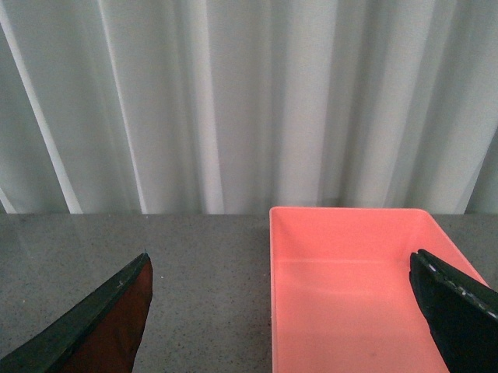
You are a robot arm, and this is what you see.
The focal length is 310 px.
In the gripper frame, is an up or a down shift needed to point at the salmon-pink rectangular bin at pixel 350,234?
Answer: Down.
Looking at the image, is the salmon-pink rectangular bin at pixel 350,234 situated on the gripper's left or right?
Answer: Right.
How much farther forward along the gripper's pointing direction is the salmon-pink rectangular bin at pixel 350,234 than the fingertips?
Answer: 333 mm.
